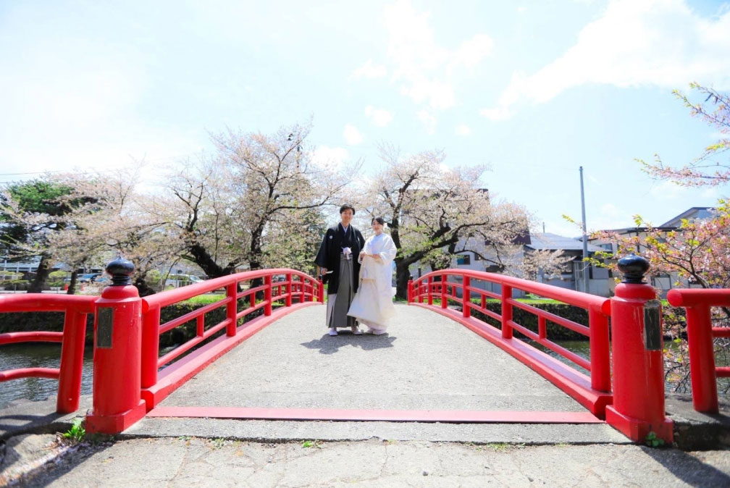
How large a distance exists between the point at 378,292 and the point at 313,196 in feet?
34.3

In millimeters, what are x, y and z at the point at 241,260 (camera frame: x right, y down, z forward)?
(-4626, 610, 13969)

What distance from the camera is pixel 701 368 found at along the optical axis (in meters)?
2.35

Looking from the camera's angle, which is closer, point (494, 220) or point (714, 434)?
point (714, 434)

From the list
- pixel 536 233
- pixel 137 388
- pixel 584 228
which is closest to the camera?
pixel 137 388

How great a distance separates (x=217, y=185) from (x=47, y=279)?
58.1 ft

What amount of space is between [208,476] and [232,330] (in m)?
2.84

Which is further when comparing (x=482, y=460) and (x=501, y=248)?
(x=501, y=248)

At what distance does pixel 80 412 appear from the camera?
7.84 feet

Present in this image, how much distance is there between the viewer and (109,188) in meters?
15.6

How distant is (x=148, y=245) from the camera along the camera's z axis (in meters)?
12.9

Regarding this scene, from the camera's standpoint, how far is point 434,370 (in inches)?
143

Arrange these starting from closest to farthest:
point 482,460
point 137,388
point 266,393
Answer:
point 482,460 < point 137,388 < point 266,393

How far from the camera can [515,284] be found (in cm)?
390

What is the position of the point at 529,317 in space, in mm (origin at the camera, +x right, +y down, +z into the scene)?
(7149, 3204, 16250)

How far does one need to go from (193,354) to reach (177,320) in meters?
0.86

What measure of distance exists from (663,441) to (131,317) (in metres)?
3.19

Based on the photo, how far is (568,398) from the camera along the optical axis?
2.83 m

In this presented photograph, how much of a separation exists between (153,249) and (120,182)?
503 centimetres

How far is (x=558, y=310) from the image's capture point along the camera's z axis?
1667cm

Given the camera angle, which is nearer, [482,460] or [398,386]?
[482,460]

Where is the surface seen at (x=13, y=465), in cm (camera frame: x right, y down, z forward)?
(-180, 114, 191)

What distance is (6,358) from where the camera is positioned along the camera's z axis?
1147 centimetres
